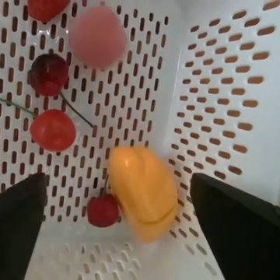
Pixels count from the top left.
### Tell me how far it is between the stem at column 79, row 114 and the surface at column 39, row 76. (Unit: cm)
3.6

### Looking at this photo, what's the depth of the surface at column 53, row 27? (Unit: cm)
14.5

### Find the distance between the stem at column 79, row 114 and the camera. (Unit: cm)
16.0

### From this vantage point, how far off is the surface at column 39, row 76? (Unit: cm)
13.6

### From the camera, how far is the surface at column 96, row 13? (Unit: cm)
14.7

